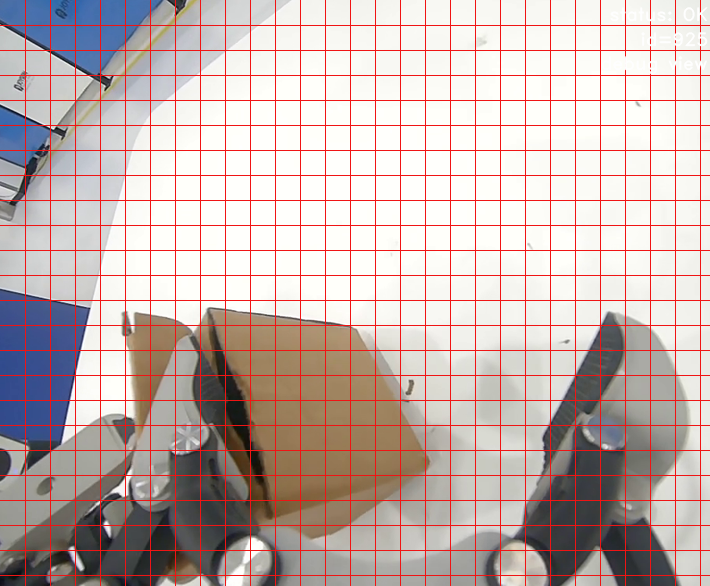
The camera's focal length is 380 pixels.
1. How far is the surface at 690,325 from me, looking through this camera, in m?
0.13 meters.
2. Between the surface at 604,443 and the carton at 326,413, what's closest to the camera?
The surface at 604,443.
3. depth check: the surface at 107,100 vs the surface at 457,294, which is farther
The surface at 107,100.
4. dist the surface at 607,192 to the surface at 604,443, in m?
0.13 meters.
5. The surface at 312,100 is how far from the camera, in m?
0.32 meters.
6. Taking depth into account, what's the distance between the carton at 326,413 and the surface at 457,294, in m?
0.09 meters.
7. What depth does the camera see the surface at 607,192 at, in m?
0.16 meters.
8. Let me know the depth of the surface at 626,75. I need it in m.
0.17 meters.
